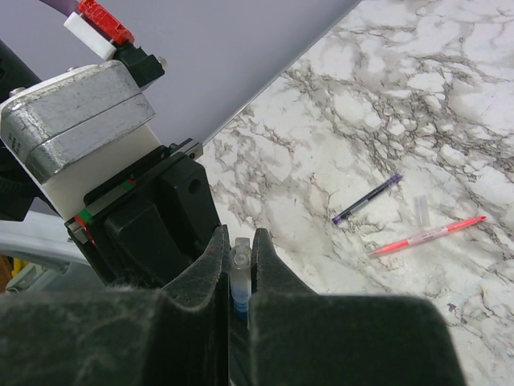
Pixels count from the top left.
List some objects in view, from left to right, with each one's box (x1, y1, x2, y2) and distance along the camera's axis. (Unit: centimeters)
- dark purple pen: [332, 174, 403, 225]; 45.1 cm
- red pen: [370, 216, 487, 256]; 38.7 cm
- clear plastic cap: [414, 195, 430, 228]; 41.2 cm

